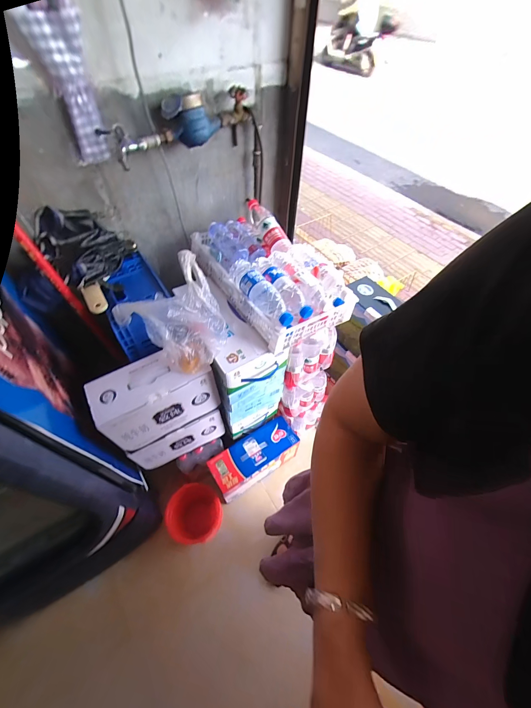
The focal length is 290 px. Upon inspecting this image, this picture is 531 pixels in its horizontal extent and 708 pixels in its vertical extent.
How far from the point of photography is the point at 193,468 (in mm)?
1116

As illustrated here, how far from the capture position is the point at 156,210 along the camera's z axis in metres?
0.863

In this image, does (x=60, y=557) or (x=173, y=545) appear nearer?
(x=60, y=557)

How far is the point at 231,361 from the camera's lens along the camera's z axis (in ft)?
2.378

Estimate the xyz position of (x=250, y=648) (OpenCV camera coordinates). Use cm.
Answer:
(-4.8, 92.4, 92.3)

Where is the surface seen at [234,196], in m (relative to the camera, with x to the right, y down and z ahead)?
(-0.102, -0.515, 0.961)

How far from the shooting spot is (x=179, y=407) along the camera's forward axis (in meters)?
0.785

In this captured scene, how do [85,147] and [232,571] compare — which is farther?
[232,571]

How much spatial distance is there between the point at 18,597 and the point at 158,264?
1016mm

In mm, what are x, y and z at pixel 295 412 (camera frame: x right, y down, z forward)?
(111, 215, 1082)

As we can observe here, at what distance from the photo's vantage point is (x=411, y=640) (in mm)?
235

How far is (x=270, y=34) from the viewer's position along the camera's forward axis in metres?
0.693

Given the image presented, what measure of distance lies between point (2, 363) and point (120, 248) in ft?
1.541

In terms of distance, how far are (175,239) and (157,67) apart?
40.4cm

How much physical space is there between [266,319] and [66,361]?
59.6 centimetres

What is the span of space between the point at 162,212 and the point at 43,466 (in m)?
0.721

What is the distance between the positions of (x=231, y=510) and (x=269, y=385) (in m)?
0.544

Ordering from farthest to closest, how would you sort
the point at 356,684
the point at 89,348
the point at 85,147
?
the point at 89,348, the point at 85,147, the point at 356,684

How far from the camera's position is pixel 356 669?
202 mm

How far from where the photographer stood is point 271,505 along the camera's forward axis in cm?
114.7

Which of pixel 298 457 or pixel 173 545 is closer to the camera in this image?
pixel 173 545

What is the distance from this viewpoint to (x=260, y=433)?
1.111 m

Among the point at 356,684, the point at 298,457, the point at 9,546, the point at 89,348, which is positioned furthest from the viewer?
the point at 298,457
